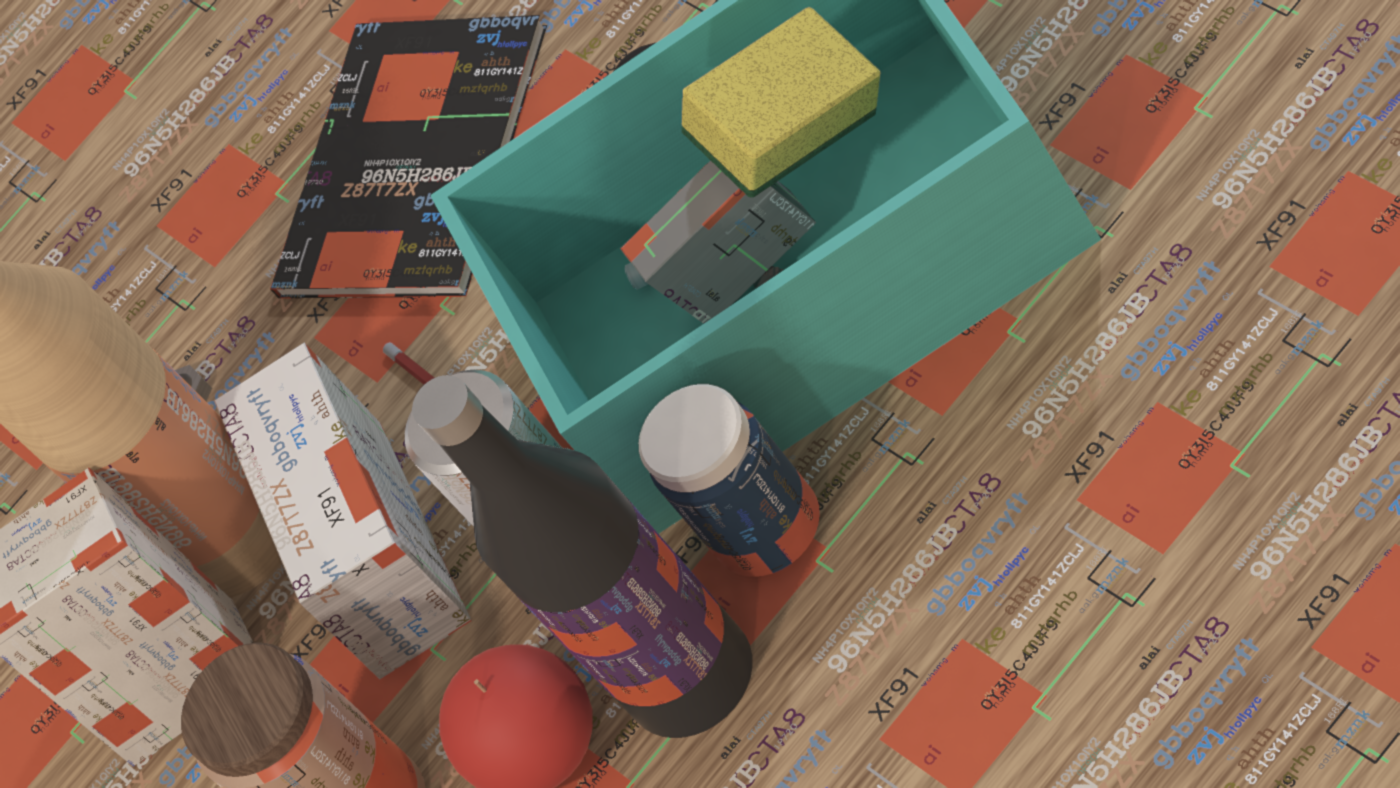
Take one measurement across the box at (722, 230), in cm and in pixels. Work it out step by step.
Actual size ≈ 8.2 cm
Edge pixels: (660, 292), (764, 190)
Size in the image = √((764 − 660)² + (292 − 190)²) = 146 px
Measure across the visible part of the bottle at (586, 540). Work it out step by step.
Actual size ≈ 7.5 cm
Edge pixels: (521, 601), (629, 500)
Size in the image = √((629 − 521)² + (601 − 500)²) = 148 px
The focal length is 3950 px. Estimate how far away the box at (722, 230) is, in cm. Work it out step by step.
Depth = focal length × actual size ÷ size in the image = 3950 × 8.2 ÷ 146 = 221.8 cm
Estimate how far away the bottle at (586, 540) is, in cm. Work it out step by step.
Depth = focal length × actual size ÷ size in the image = 3950 × 7.5 ÷ 148 = 200.2 cm
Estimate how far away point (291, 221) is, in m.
2.446
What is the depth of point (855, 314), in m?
2.147
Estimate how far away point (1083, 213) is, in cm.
216.5
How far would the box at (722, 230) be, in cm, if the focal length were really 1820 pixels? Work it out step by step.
Depth = focal length × actual size ÷ size in the image = 1820 × 8.2 ÷ 146 = 102.2 cm
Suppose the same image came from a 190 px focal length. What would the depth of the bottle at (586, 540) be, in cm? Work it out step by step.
Depth = focal length × actual size ÷ size in the image = 190 × 7.5 ÷ 148 = 9.6 cm
